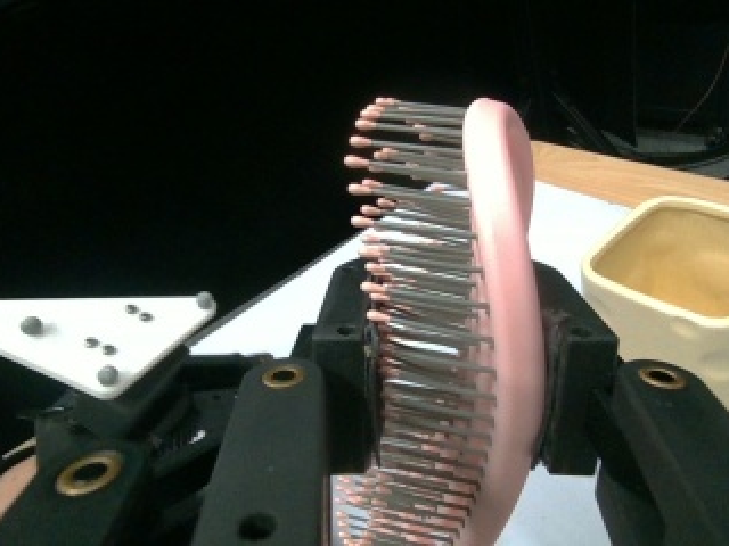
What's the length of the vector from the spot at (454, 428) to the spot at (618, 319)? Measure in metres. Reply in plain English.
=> Straight-line distance, the spot at (454, 428) to the spot at (618, 319): 0.189 metres.
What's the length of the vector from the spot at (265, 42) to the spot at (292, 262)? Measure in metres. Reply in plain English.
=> Straight-line distance, the spot at (265, 42) to the spot at (292, 262): 0.556 metres.
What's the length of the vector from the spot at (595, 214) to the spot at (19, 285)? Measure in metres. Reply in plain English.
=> Straight-line distance, the spot at (595, 214) to the spot at (19, 285): 1.072 metres.
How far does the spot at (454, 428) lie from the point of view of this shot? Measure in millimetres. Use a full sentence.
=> Seen from the camera, the spot at (454, 428) lies at a depth of 81 millimetres.
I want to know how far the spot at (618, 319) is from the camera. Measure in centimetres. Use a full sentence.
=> The spot at (618, 319) appears at a camera distance of 23.5 centimetres.
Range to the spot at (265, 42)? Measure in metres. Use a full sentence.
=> In camera coordinates, the spot at (265, 42) has a depth of 1.089 metres.
